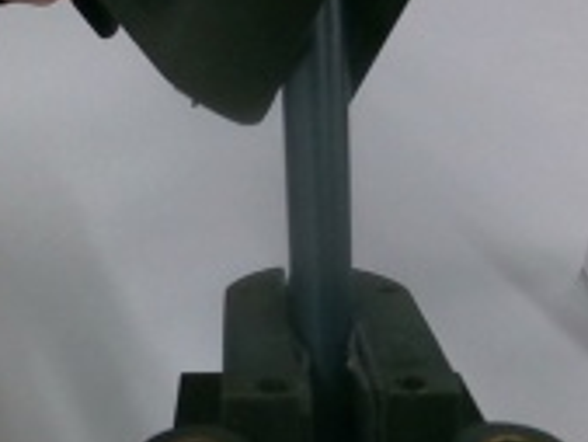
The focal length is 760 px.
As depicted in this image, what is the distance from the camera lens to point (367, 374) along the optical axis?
0.080m

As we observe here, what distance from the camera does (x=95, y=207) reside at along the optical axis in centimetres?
30.5

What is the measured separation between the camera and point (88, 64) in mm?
404

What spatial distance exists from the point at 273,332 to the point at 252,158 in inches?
9.68

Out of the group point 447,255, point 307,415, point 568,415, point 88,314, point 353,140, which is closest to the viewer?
point 307,415

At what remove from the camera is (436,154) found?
331 millimetres

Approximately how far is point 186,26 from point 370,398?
0.161 feet

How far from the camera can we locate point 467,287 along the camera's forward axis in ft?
0.872

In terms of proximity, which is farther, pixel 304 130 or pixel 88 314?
pixel 88 314

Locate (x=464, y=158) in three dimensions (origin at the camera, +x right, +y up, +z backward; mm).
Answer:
(71, 26, -327)

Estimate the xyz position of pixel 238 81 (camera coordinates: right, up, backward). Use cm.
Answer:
(-0.7, 1.6, -9.2)

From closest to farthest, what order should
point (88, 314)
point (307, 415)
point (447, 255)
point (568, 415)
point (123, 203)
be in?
point (307, 415) < point (568, 415) < point (88, 314) < point (447, 255) < point (123, 203)

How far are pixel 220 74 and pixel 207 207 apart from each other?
21.2 cm

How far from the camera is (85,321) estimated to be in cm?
25.4

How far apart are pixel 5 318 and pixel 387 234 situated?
0.466ft

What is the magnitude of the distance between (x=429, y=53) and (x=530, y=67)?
1.98 inches

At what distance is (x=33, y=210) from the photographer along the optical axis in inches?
12.00

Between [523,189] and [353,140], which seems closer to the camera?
[523,189]

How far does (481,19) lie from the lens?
17.07 inches

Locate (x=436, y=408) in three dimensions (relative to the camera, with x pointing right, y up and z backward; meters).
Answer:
(0.014, -0.019, -0.074)

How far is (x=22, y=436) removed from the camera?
216 mm

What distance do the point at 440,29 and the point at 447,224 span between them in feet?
0.557

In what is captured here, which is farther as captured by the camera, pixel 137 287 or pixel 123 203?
pixel 123 203
